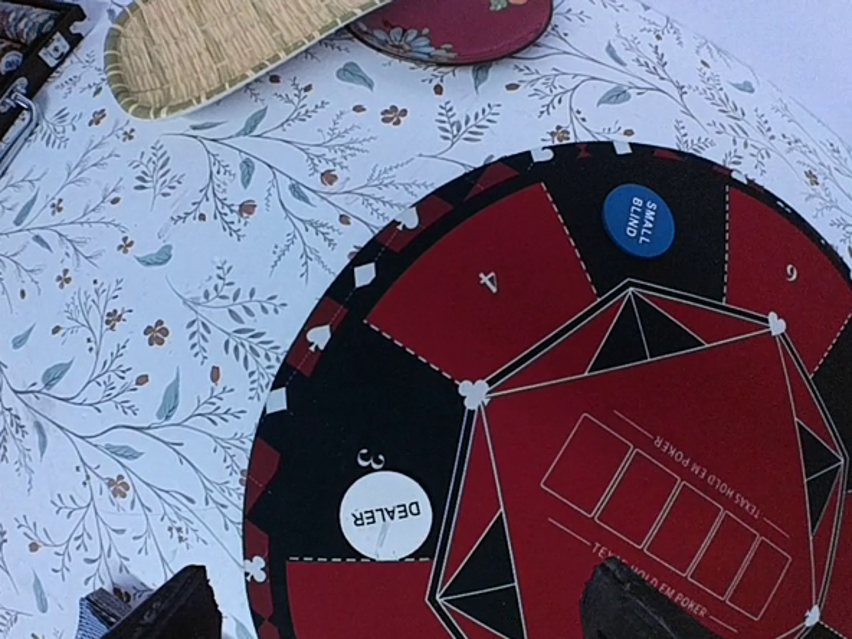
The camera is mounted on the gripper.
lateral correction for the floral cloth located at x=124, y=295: left
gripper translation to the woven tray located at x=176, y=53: 166 mm left; 157 mm up; 309 mm forward
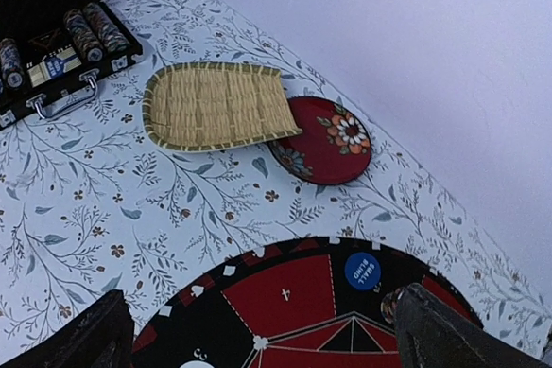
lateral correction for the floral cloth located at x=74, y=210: left
